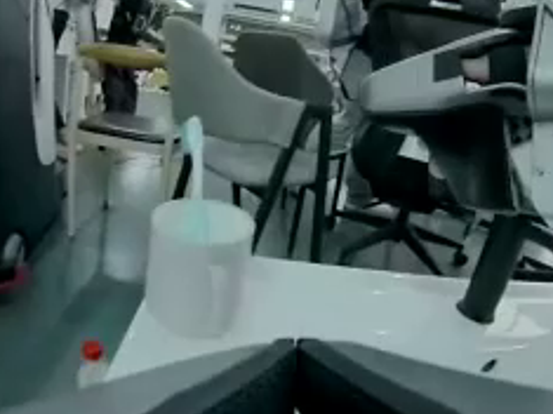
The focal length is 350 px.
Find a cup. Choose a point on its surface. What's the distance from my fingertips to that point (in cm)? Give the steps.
Where the fingertips would meet: pixel (312, 326), depth ≈ 11.0 cm
Cup: pixel (198, 262), depth ≈ 24.4 cm
Ahead = object depth − fingertip depth = 24.4 − 11.0 = 13.4 cm
Right of the fingertips ≈ -7.2 cm
Down from the fingertips ≈ 1.7 cm
Total distance = √(ahead² + right² + down²) = √(13.4² + (-7.2)² + 1.7²) = 15.3 cm
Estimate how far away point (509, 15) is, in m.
0.17
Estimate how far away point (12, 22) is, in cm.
78.9
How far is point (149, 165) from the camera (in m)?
2.10
